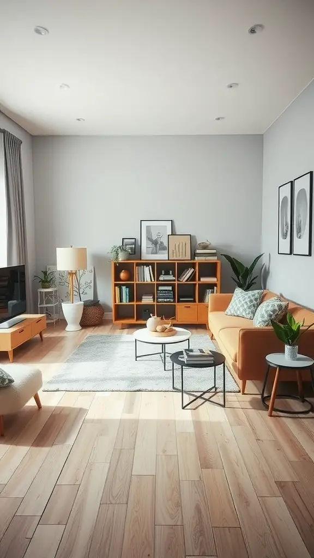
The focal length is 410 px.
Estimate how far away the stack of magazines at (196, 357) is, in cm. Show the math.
Endpoints: (182, 357), (214, 357)
True span: about 23.1 cm
Span in the image = 214 - 182 = 32 px
Depth = focal length * true span / span in the image = 410 * 23.1 / 32 = 296.0 cm
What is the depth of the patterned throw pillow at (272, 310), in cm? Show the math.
Endpoints: (280, 297), (256, 327)
True span: about 35.6 cm
Span in the image = sqrt((280 - 256)^2 + (327 - 297)^2) = 38 px
Depth = focal length * true span / span in the image = 410 * 35.6 / 38 = 384.1 cm
